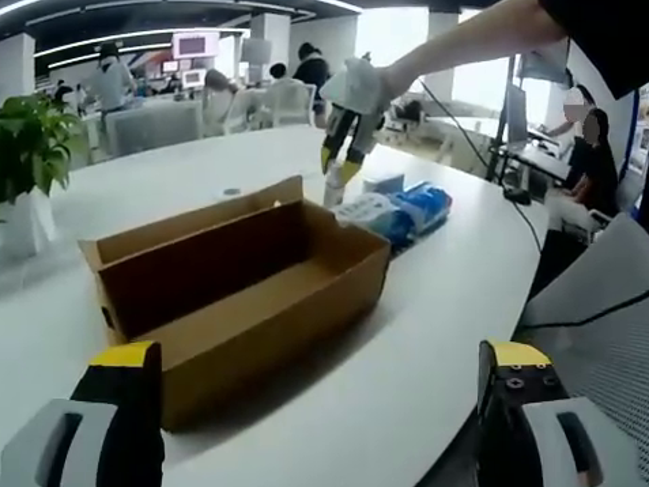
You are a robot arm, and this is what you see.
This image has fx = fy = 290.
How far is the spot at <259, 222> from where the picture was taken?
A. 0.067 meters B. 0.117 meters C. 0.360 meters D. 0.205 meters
C

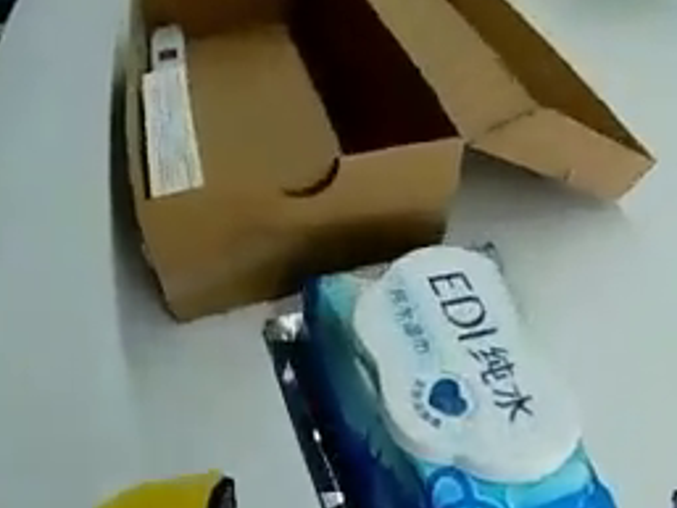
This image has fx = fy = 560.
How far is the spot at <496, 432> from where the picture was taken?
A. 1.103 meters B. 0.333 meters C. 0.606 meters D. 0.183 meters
D

